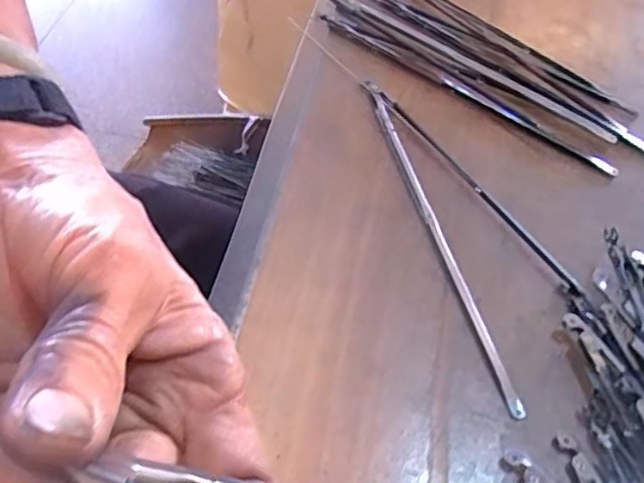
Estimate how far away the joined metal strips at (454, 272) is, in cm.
28.8
